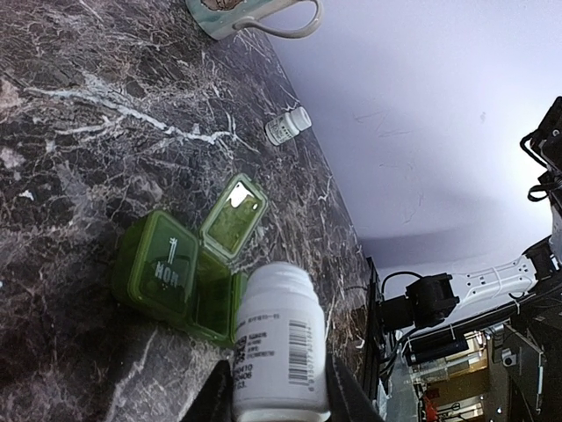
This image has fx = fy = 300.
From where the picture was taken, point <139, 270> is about 9.8 centimetres away.
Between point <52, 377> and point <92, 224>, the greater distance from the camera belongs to point <92, 224>.
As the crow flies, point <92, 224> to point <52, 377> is 6.3 centimetres.
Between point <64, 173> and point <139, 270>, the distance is 5.4 centimetres.
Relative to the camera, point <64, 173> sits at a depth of 10.3 centimetres.
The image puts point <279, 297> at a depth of 9.6 centimetres.
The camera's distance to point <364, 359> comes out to 39.1 centimetres.
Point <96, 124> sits 12.6 centimetres from the camera.
